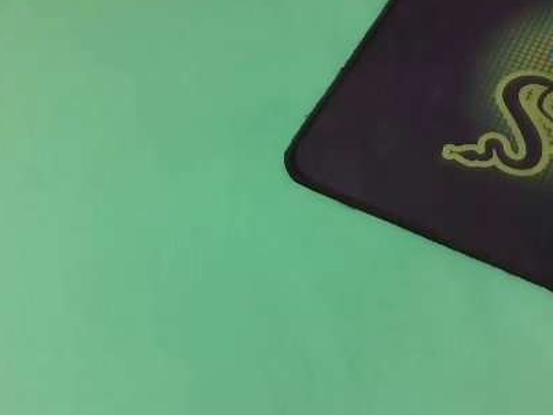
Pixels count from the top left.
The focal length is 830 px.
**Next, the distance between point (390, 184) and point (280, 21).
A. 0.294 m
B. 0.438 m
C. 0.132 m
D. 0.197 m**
C.

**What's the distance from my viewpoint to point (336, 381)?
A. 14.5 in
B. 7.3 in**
A.

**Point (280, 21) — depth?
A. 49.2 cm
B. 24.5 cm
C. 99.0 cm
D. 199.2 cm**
A.

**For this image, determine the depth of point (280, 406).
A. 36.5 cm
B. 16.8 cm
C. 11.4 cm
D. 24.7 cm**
A.

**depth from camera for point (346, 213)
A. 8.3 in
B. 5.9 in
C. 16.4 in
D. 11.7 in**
C.

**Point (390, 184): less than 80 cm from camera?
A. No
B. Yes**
B.

